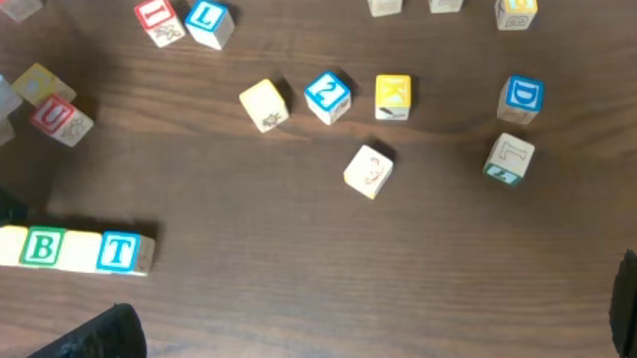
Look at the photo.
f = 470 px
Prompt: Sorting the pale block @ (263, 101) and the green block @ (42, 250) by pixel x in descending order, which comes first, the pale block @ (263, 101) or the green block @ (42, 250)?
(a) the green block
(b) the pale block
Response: (b)

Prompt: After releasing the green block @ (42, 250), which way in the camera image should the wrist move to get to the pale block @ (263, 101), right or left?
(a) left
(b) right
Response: (b)

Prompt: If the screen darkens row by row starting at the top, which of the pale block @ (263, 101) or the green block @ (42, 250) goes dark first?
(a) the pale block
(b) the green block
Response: (a)

